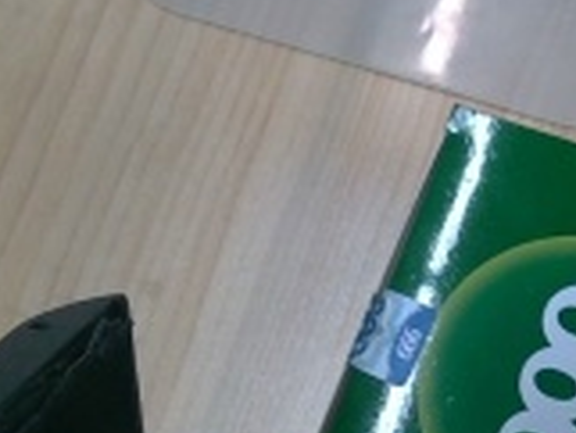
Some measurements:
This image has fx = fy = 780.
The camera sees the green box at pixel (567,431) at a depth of 0.12 metres.
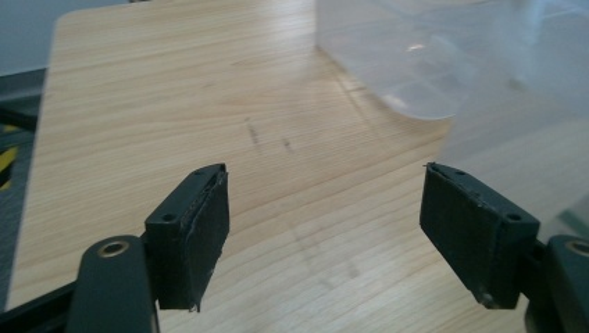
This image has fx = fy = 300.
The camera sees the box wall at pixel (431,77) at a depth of 0.28 metres.
